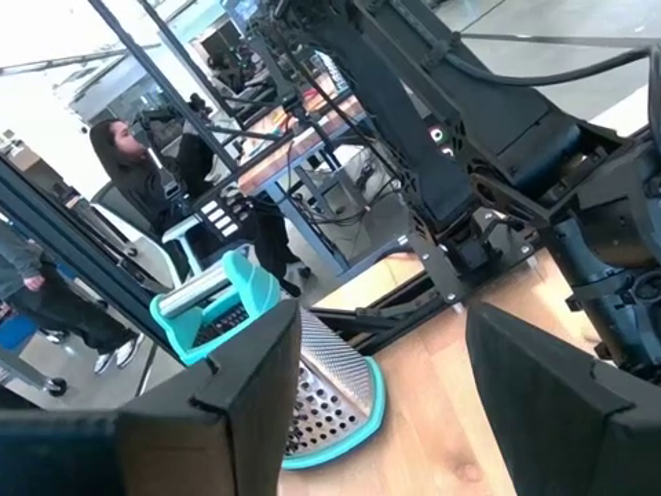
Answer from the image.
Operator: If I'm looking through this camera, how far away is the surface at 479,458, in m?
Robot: The camera is 0.411 meters from the surface at 479,458.
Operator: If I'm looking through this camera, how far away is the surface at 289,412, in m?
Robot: The camera is 0.094 meters from the surface at 289,412.
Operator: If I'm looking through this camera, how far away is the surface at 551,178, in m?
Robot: The camera is 0.292 meters from the surface at 551,178.
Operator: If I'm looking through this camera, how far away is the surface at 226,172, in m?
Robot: The camera is 1.981 meters from the surface at 226,172.
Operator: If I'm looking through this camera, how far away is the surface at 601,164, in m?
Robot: The camera is 0.267 meters from the surface at 601,164.
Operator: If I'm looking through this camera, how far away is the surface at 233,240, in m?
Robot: The camera is 2.046 meters from the surface at 233,240.
